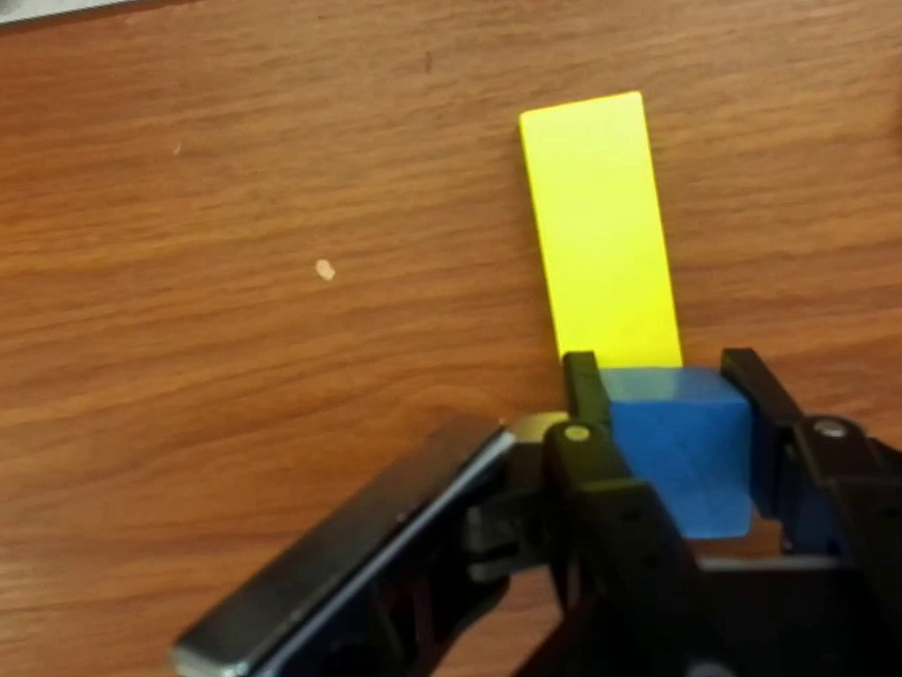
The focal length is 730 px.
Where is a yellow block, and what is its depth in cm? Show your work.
Location: (587, 152)
Opposite edges: (541, 247), (661, 228)
Size in the image = √((661 - 541)² + (247 - 228)²) = 121 px
True size ≈ 3.0 cm
Distance = focal length × true size / size in the image = 730 × 3.0 / 121 = 18.1 cm
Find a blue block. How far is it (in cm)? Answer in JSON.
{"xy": [680, 411], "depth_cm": 14.6}
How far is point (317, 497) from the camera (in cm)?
20.5
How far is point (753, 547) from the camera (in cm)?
20.5
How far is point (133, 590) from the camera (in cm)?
20.8
